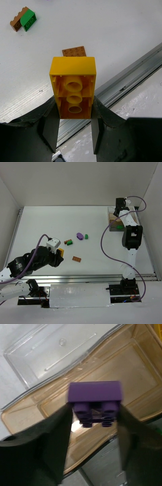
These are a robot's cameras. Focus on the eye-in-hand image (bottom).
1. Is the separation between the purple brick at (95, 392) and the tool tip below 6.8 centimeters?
Yes.
